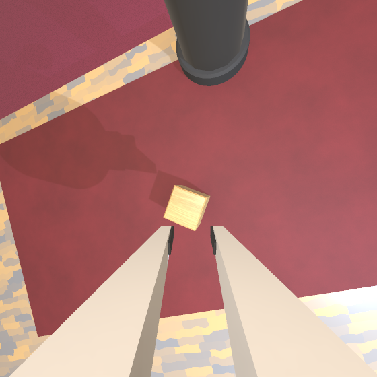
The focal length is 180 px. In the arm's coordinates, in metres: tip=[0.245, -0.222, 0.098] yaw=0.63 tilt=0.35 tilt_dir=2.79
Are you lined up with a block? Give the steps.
Block: at (186, 206)
Going straight down, the gripper lands at: (207, 211)
Error right in the image ≈ -0.019 m
Error up in the image ≈ 0.010 m
Image right, in the arm's axes = (cos(yaw), sin(yaw)) = (cos(0.63), sin(0.63)) = (0.808, 0.589)
Image up, in the arm's axes = (-sin(yaw), cos(yaw)) = (-0.589, 0.808)
Move = error right × image right + error up × image up = -0.019 × (0.808, 0.589) + 0.010 × (-0.589, 0.808) = (-0.021, -0.003) m
New position = tip + move = (0.245, -0.222) + (-0.021, -0.003) = (0.224, -0.225) m
Length of the move = √((-0.021)² + (-0.003)²) = 0.021 m
Lined up (within 0.02 m)? 0.021 ≥ 0.02, so no
